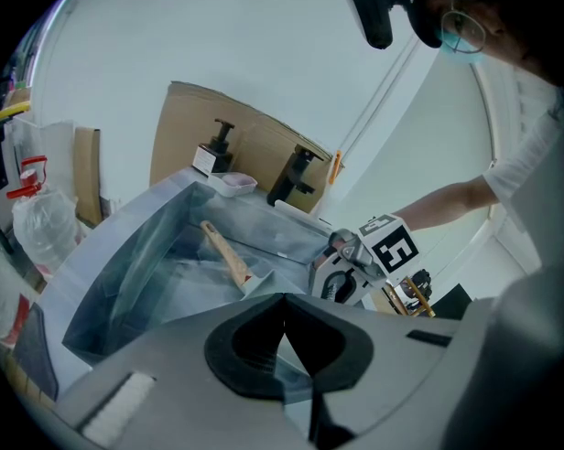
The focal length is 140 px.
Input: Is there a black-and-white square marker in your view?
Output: Yes, there is
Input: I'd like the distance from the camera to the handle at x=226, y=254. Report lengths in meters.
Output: 0.270
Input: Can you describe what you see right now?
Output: I see a grey sink-like basin with a wooden-handled tool in it, dark bottles along its back edge, a person's arm reaching in from the right with a device bearing a black-and-white marker, and my own dark gripper jaws in front.
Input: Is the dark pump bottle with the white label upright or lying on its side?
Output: Upright
